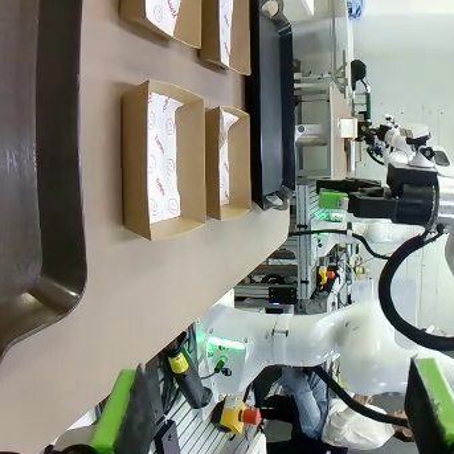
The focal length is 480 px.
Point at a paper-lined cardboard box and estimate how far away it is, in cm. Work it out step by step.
Pixel: (237, 158)
Edge pixels: (226, 107), (229, 218)
Span in the image = sqrt((229 - 226)**2 + (218 - 107)**2) = 111 px
True span ~ 15.5 cm
Distance from the camera = focal length * true span / span in the image = 480 * 15.5 / 111 = 67.0 cm
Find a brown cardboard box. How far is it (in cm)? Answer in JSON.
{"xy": [134, 107], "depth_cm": 40.9}
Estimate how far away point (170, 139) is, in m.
0.508
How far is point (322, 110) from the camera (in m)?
2.734
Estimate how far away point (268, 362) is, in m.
1.018
